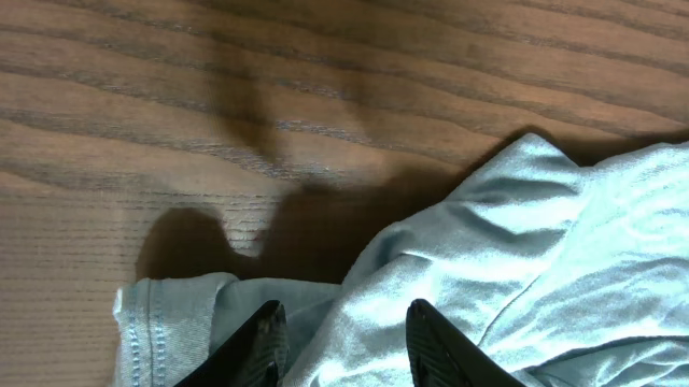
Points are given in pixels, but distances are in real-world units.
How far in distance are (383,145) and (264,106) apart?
4.7 cm

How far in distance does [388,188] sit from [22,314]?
0.488 ft

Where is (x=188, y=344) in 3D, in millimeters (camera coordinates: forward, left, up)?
(122, 56, -53)

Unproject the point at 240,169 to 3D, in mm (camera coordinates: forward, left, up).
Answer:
(128, 39, 9)

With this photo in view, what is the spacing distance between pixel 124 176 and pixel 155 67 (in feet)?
0.131

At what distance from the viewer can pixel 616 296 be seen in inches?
6.86

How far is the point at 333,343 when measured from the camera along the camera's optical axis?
0.125 m

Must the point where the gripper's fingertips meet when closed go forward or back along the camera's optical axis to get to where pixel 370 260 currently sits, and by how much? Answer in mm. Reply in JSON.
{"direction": "forward", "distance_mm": 39}

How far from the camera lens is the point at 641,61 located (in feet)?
0.470

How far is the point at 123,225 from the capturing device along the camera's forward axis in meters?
0.127

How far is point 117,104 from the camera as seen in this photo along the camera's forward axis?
114 millimetres

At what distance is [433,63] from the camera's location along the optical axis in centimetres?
12.8

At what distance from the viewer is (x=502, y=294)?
0.147 metres

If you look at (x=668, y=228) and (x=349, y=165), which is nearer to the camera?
(x=349, y=165)

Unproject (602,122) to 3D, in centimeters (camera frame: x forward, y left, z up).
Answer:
(15.0, -11.0, 3.1)

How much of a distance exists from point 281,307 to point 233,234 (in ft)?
0.182

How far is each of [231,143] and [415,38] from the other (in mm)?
75

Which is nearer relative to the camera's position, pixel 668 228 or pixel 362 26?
pixel 362 26

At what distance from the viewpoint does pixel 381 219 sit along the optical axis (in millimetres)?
146

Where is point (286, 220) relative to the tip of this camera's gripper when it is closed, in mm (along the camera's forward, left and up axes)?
(43, 23, 23)

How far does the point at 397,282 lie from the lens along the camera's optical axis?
0.129m

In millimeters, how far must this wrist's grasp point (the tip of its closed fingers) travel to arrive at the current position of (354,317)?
34

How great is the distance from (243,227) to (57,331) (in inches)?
3.35

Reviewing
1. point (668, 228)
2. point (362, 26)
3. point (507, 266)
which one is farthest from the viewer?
point (668, 228)

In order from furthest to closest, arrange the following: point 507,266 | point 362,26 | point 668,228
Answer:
point 668,228, point 507,266, point 362,26

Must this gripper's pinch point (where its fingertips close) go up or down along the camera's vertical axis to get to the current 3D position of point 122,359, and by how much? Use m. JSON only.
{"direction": "down", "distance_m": 0.025}
